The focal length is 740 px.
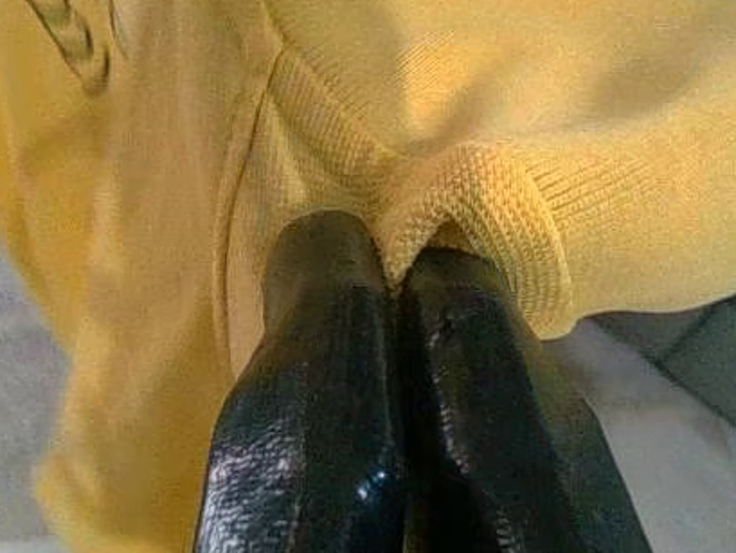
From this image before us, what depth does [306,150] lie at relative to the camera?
0.342 ft

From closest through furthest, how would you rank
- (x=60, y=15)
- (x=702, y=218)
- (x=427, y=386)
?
(x=427, y=386), (x=702, y=218), (x=60, y=15)

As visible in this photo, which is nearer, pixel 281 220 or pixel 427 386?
pixel 427 386

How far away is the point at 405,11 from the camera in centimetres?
12.0

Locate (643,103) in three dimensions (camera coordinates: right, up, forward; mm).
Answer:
(43, 27, 114)

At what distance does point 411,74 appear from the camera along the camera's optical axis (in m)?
0.112

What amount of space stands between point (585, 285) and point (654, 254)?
0.037 ft

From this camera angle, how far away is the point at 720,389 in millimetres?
1014

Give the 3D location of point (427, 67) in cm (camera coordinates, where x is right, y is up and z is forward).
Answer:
(0.9, 3.3, 11.5)

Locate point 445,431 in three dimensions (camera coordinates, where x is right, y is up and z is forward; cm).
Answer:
(0.6, -1.3, 6.3)

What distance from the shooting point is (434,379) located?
67mm

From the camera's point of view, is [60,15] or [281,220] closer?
[281,220]

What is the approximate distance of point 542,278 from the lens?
0.088 meters

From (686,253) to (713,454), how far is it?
104.5 centimetres

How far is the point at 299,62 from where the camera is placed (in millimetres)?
106

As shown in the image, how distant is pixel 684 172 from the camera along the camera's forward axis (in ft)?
0.318

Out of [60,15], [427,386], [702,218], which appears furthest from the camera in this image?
[60,15]

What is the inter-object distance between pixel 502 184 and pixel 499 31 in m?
0.059

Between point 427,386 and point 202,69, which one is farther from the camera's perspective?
point 202,69

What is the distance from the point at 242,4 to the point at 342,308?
0.061 meters

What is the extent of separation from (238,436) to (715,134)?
0.079 meters

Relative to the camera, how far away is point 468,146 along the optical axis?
0.271 feet

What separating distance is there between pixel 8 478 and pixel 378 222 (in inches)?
33.79
